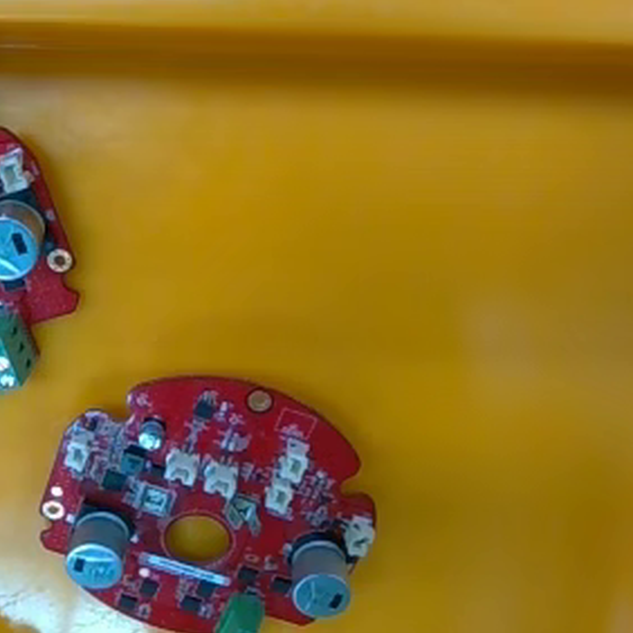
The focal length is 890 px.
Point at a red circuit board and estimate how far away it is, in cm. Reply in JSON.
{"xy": [223, 434], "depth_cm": 23.8}
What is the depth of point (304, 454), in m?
0.24
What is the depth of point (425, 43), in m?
0.18
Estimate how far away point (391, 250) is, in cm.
23.4
